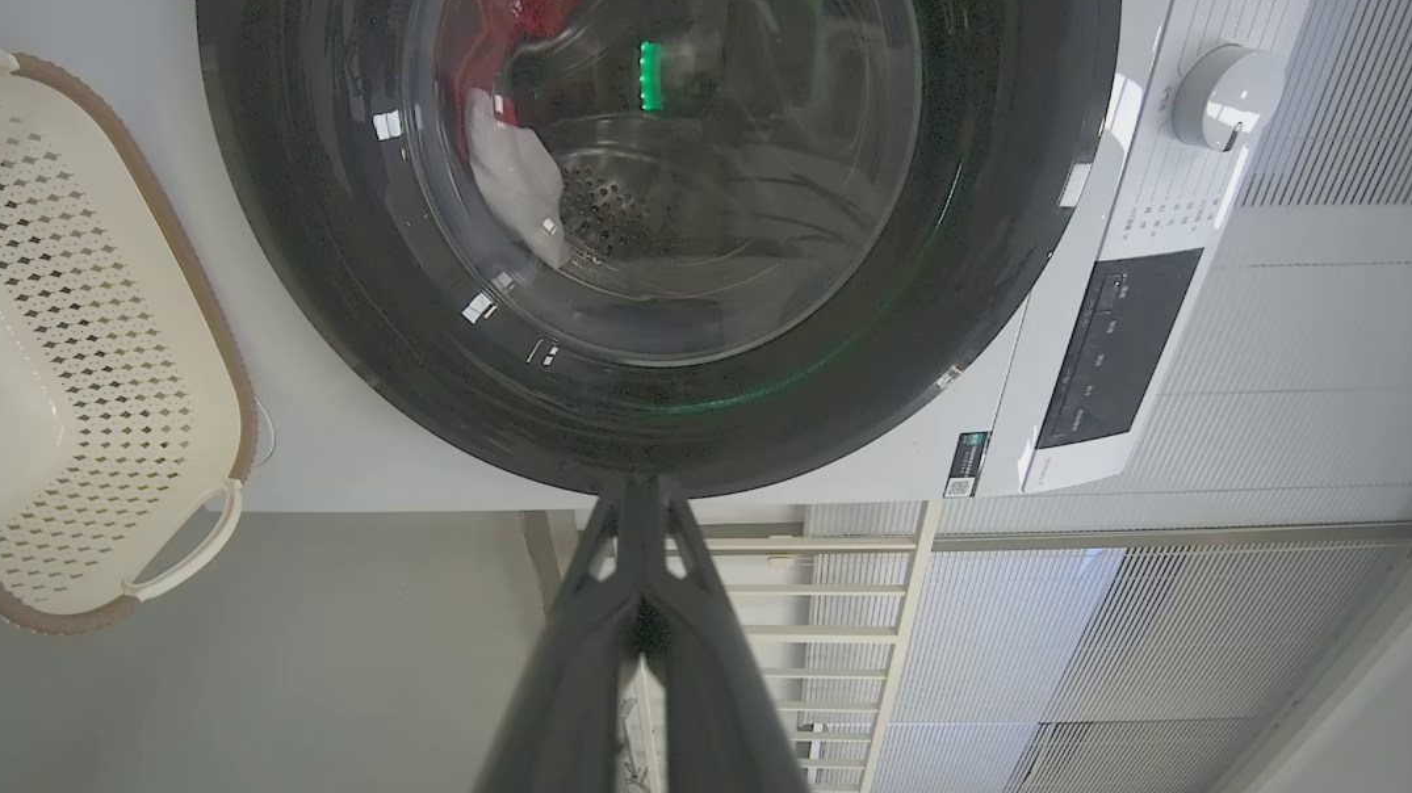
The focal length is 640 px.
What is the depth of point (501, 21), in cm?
40.8
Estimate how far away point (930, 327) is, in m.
0.378
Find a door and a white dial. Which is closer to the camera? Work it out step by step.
Door: at (326, 261), depth ≈ 37.8 cm
White dial: at (1223, 91), depth ≈ 32.2 cm
Compare the depths: 32.2 < 37.8
Closer: white dial
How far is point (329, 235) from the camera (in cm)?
37.1
